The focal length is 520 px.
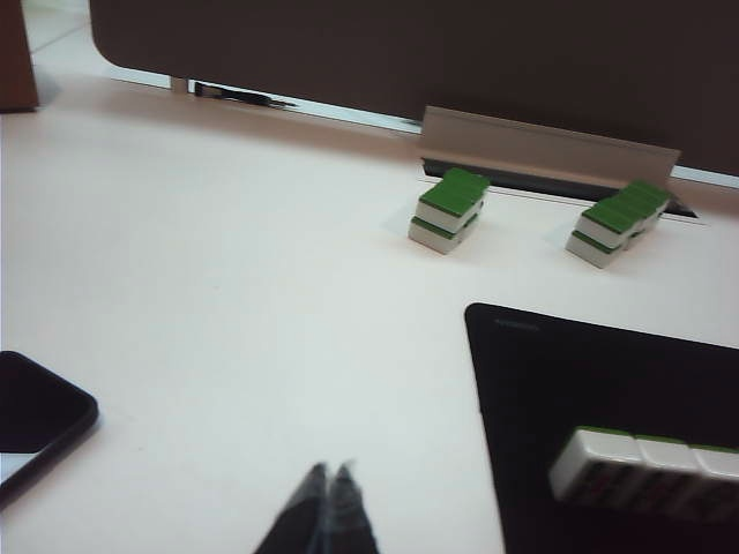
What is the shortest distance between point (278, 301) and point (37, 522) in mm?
198

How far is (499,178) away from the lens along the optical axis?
680mm

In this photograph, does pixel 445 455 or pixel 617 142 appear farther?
pixel 617 142

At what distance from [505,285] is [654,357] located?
0.429ft

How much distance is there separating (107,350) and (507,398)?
25.6 centimetres

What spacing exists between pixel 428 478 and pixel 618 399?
0.540ft

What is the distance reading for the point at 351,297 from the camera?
1.354ft

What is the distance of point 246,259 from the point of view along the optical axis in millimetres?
427

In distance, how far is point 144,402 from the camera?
0.297 m

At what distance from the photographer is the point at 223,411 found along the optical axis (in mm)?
303

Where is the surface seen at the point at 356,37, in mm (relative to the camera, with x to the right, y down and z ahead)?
(-29, -299, 654)

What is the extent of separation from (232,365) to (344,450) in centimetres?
9.1

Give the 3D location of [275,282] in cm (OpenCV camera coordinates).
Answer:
(-8.1, 0.3, 41.0)

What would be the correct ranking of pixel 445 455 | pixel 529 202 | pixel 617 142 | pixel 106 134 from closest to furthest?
1. pixel 445 455
2. pixel 106 134
3. pixel 529 202
4. pixel 617 142

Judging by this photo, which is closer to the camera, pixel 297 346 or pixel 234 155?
pixel 297 346

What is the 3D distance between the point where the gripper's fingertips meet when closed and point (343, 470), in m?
0.204

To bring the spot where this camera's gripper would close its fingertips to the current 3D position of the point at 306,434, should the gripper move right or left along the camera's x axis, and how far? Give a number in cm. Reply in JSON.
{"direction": "left", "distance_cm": 3.3}

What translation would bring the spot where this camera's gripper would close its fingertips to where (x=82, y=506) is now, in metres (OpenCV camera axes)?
(-0.129, 0.068, 0.150)

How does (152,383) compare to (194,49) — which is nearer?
(152,383)

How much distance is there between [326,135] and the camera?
2.213 feet

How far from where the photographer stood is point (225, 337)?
0.351m

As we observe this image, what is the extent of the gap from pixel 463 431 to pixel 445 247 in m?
0.207

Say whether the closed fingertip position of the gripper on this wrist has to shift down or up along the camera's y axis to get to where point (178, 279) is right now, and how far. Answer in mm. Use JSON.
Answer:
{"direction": "up", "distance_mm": 37}

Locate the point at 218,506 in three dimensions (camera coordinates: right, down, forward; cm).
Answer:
(-7.8, 11.1, 25.8)

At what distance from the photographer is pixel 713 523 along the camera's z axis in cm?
30.3

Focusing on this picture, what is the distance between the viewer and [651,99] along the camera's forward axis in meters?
0.717

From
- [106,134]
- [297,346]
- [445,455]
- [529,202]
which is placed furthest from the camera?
[529,202]
